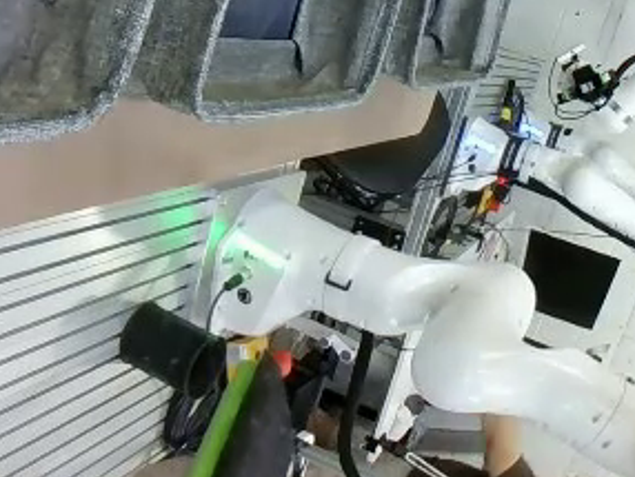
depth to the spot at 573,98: 190.7 centimetres
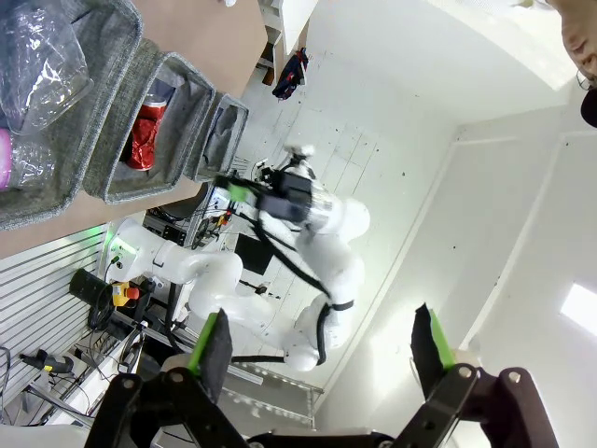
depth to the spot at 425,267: 324.1 centimetres
